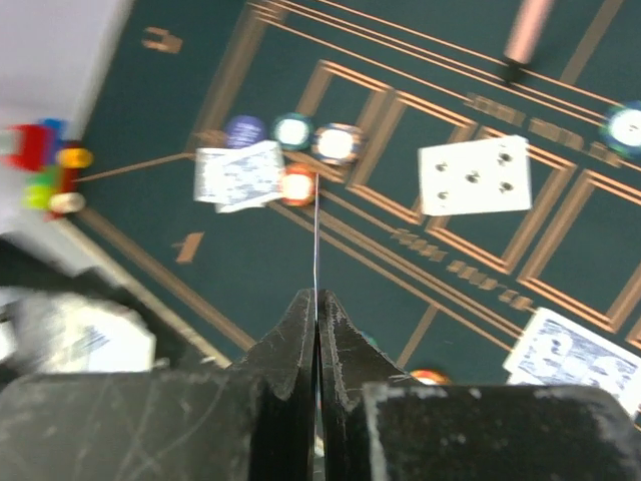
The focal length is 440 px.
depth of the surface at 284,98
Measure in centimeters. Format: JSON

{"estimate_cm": 48.3}

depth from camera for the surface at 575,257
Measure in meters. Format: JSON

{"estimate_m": 0.359}

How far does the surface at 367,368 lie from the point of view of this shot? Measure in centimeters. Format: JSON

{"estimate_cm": 8.1}

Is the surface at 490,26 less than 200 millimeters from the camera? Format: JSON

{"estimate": false}

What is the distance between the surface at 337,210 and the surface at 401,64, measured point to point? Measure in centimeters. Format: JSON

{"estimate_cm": 15.7}

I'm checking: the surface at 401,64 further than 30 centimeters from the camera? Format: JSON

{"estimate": true}

